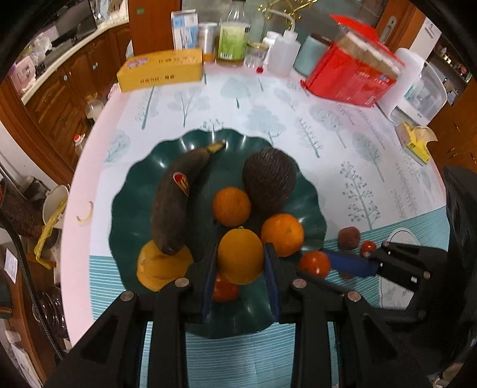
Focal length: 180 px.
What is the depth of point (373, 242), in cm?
20.5
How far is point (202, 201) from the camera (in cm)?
20.6
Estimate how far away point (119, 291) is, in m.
0.157
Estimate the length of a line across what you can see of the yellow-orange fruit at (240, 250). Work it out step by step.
True size ≈ 3.5 cm
Edges: (240, 228), (240, 285)
Apparent size = 285 - 228 = 57 px
